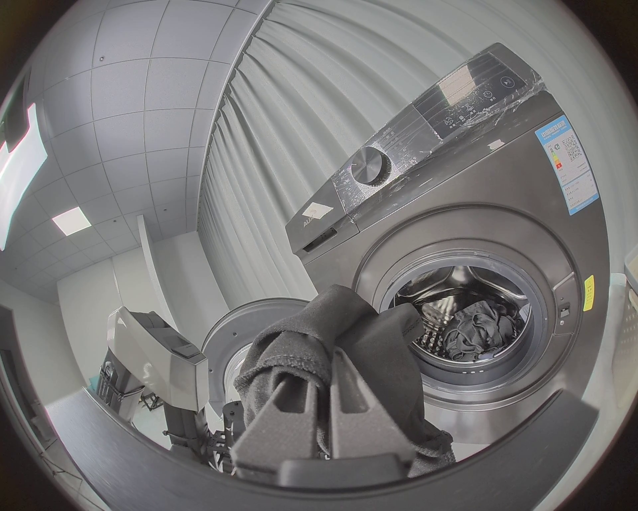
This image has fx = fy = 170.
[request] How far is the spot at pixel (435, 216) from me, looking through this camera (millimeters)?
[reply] 222
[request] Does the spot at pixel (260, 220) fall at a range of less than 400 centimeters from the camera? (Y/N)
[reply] Y
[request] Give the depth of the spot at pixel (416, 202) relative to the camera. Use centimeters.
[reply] 22.8
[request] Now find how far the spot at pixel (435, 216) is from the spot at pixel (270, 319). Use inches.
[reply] 14.4
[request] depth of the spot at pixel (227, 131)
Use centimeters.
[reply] 154.2
